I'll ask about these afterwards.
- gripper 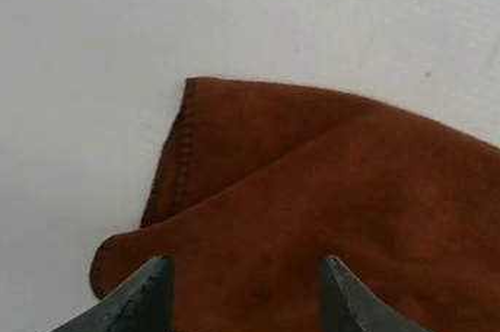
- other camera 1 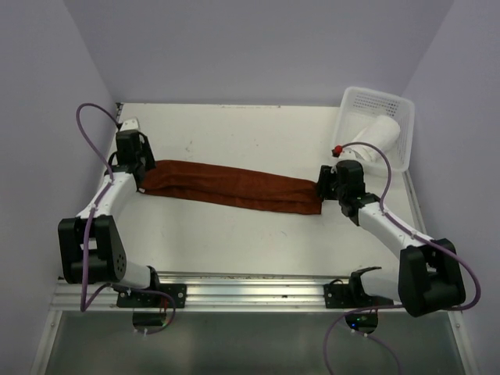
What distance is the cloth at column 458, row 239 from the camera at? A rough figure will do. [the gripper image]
The depth is 26cm.

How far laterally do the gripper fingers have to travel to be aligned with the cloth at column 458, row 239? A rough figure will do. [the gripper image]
Estimate: 9cm to the right.

